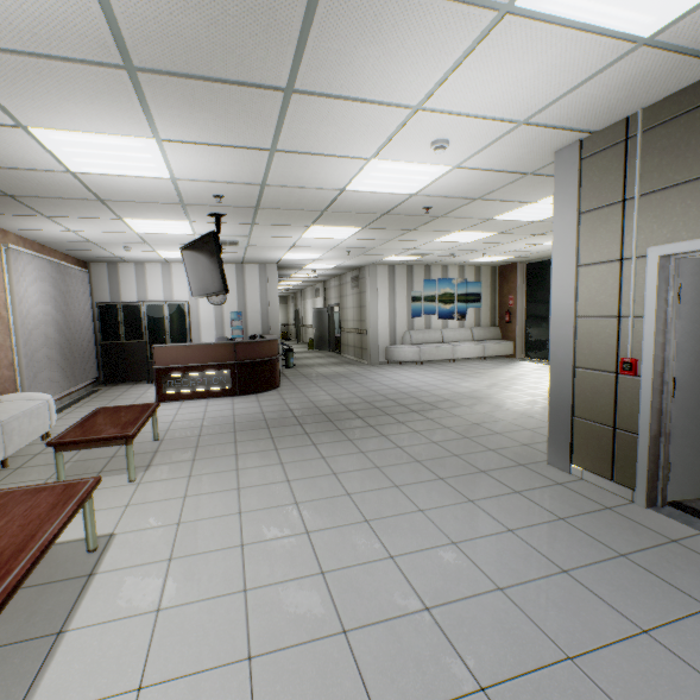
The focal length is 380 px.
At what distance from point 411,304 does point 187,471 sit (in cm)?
1002

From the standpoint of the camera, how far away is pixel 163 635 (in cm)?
204

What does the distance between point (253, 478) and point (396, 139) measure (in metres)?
3.64

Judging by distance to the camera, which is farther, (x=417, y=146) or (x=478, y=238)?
(x=478, y=238)

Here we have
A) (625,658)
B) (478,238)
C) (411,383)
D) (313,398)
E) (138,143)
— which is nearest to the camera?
(625,658)

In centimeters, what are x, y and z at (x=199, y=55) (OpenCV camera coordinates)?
(-91, -178, 229)

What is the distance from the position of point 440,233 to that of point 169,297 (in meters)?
7.59

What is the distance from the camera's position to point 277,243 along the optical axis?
8.22 metres

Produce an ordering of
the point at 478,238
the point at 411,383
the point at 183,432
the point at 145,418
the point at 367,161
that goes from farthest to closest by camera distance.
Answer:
the point at 411,383
the point at 478,238
the point at 183,432
the point at 145,418
the point at 367,161

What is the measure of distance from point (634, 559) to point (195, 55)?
430 centimetres

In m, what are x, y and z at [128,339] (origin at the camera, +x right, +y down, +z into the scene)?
(-5.87, -0.28, 9.96)

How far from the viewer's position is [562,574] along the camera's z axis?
2.47m

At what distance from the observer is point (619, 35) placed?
2300 millimetres

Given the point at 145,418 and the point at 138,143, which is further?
the point at 145,418

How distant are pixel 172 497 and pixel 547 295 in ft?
39.5

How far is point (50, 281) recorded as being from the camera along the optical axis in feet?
24.8

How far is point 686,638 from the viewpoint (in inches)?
77.9

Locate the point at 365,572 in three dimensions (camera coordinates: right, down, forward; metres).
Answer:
(0.10, 1.48, 2.52)

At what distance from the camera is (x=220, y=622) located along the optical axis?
212cm

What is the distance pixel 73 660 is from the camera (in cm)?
189

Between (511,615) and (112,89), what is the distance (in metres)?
4.17

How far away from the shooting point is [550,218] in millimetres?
6812

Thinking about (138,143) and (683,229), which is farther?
(138,143)
